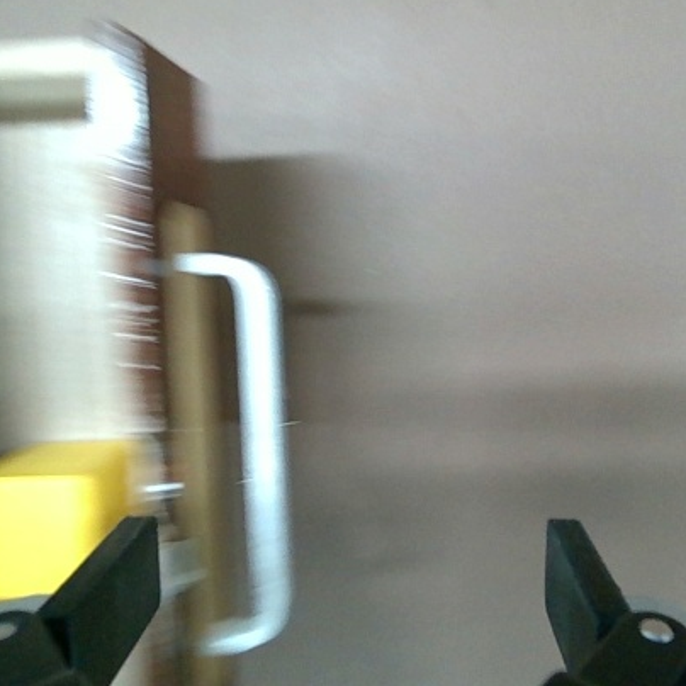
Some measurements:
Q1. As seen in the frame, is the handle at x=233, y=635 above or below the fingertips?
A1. In the frame, the handle at x=233, y=635 is below the fingertips.

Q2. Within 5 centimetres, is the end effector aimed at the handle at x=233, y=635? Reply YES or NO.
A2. NO

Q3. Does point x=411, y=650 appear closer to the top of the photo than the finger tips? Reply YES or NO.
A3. NO.

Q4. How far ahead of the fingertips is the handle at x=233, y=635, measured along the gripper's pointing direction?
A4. That'd be 10.3 centimetres.

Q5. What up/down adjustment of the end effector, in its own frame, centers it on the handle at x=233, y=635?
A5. Go 9.5 centimetres down.

